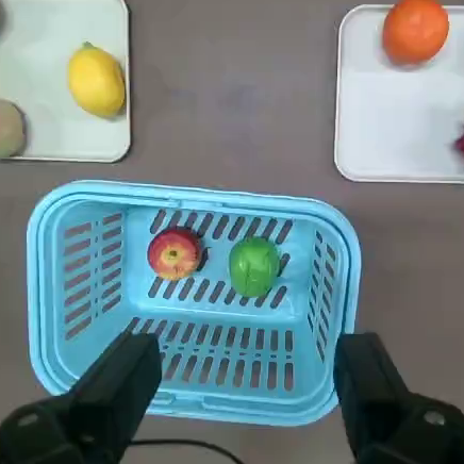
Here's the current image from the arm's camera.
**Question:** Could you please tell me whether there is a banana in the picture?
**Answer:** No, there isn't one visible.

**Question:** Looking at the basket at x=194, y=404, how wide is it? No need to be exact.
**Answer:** 13 inches

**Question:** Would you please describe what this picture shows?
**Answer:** A view from above shows a light blue perforated basket holding a red apple-like item and a green fruit or vegetable, with two white trays of other produce behind it and black gripper fingers at the bottom edge.

